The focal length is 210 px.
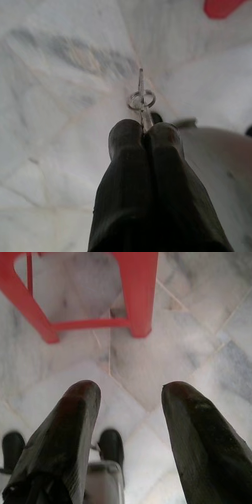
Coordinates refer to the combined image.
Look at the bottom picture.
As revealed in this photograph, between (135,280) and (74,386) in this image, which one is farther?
(135,280)

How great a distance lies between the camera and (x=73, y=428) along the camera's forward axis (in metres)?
0.062

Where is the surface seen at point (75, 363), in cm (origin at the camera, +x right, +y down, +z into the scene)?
(-15.4, -4.4, 63.9)

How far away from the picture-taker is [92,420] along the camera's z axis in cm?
8.8

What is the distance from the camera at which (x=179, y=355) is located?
0.651 m

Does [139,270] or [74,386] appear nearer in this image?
[74,386]

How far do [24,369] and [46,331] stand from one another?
178 mm

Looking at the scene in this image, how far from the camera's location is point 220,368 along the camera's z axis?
2.140ft

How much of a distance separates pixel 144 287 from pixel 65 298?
367mm

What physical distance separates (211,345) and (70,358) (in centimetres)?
42.9

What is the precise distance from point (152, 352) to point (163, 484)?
0.386 m

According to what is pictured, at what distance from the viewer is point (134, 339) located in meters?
0.647

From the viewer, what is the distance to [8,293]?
35.6cm

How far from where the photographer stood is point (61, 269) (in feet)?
2.155

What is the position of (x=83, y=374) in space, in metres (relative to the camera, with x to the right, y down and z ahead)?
(-0.129, -0.010, 0.638)

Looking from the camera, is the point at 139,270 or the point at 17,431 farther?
the point at 17,431

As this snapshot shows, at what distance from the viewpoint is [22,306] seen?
40.2 cm

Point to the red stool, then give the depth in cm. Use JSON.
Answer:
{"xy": [138, 291], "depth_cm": 37.8}
